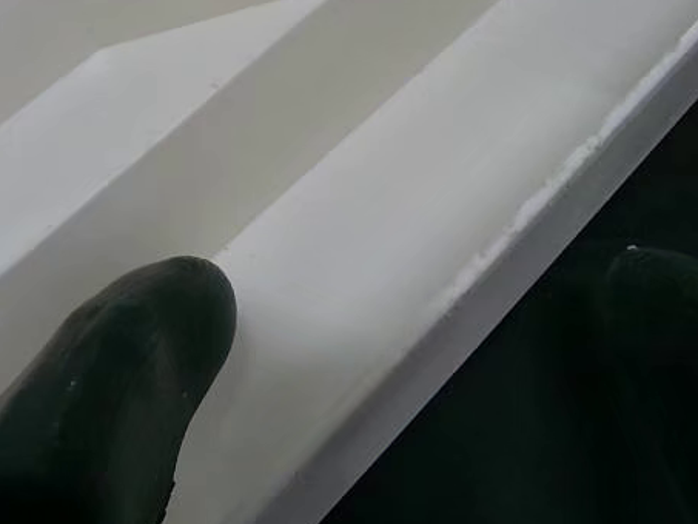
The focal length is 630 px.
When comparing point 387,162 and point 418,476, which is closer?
point 418,476

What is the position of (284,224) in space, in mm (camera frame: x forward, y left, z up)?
(127, 13, 8)

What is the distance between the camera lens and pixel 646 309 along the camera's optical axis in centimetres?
8.3

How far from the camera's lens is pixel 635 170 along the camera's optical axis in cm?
11.3

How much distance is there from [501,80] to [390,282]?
2.19 inches

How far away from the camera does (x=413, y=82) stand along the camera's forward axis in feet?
0.457

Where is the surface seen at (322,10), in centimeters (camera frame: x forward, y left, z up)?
(12.5, 0.5, 5.1)

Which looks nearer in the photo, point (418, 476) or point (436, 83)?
point (418, 476)

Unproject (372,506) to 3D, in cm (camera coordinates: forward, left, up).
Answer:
(9.4, -0.3, -3.6)

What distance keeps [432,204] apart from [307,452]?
60 millimetres

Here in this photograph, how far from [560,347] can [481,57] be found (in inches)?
2.91

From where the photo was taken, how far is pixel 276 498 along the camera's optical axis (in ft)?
0.247

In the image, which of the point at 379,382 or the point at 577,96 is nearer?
the point at 379,382

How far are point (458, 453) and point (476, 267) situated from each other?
0.030 m

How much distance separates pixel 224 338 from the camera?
0.096 metres

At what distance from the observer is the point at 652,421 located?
8.3cm

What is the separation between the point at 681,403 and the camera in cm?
7.9

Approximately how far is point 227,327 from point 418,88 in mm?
73

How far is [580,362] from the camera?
98 mm

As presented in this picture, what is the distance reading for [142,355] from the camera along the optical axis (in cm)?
7.0
